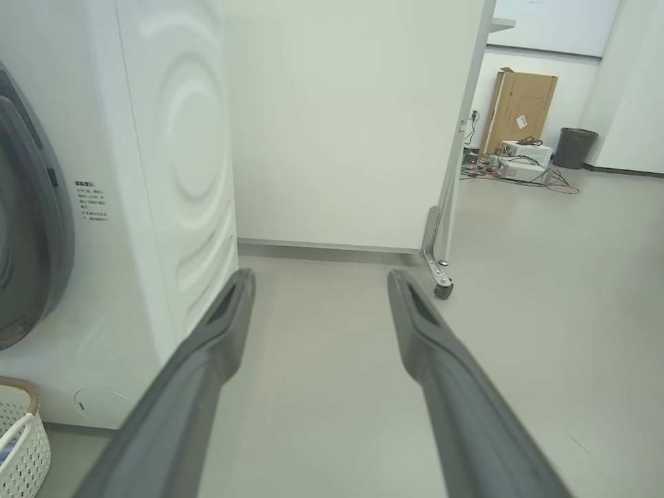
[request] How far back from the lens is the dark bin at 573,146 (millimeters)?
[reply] Roughly 2761mm.
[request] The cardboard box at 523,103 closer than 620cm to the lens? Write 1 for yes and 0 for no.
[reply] 1
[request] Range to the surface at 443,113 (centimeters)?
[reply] About 96.1cm from the camera.
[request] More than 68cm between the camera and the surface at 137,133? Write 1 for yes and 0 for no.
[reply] 0
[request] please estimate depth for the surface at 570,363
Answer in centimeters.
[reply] Its depth is about 82.9cm.
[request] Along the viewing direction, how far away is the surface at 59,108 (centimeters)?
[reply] About 31.3cm from the camera.
